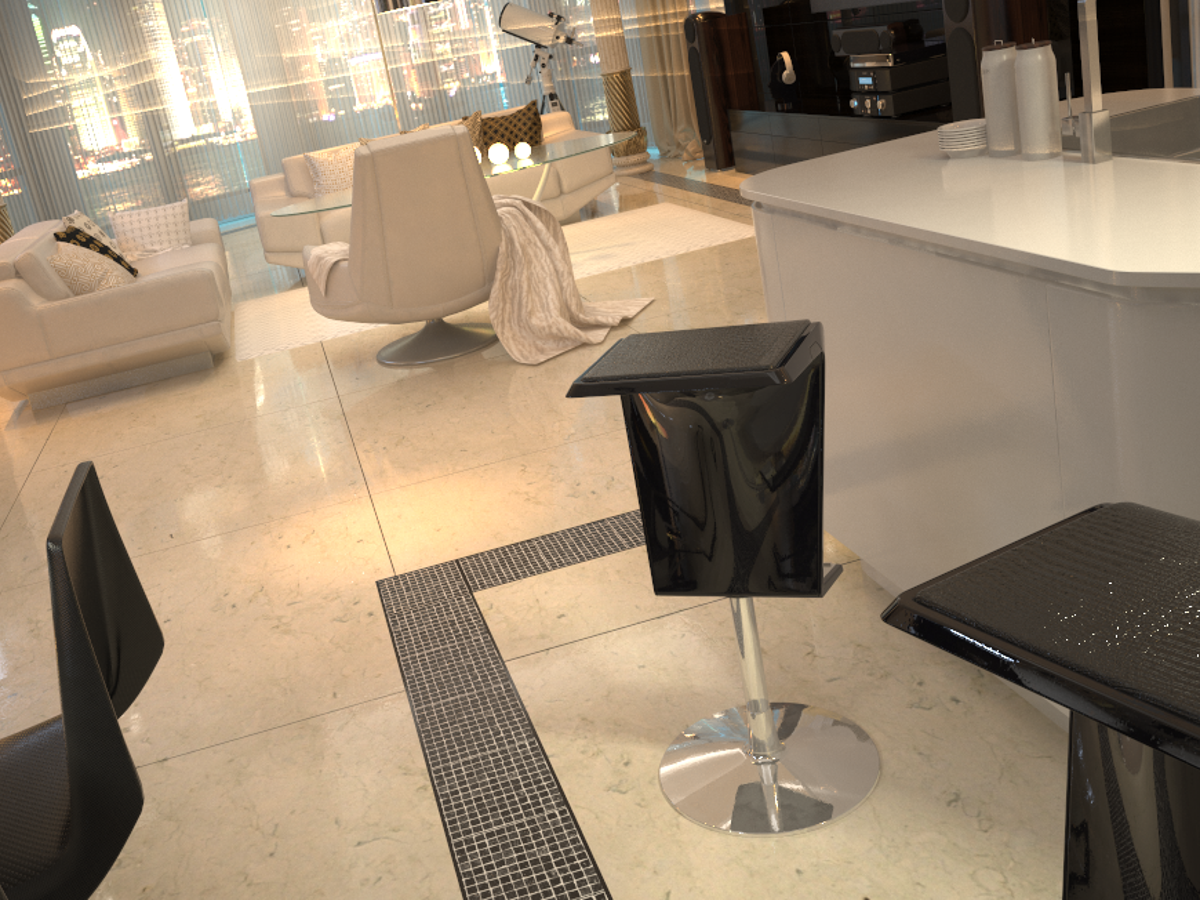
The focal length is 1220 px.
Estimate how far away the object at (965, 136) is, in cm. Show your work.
Edge pixels: (938, 138), (986, 138)
True span ≈ 9.8 cm
Apparent span = 986 - 938 = 48 px
Distance from the camera = focal length · true span / apparent span = 1220 · 9.8 / 48 = 249.1 cm
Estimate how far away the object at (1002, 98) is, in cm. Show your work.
Edge pixels: (997, 40), (1002, 155)
True span ≈ 22.2 cm
Apparent span = √((1002 - 997)² + (155 - 40)²) = 115 px
Distance from the camera = focal length · true span / apparent span = 1220 · 22.2 / 115 = 235.5 cm
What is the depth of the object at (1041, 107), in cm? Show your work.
Edge pixels: (1033, 40), (1042, 159)
True span ≈ 22.0 cm
Apparent span = √((1042 - 1033)² + (159 - 40)²) = 119 px
Distance from the camera = focal length · true span / apparent span = 1220 · 22.0 / 119 = 225.5 cm
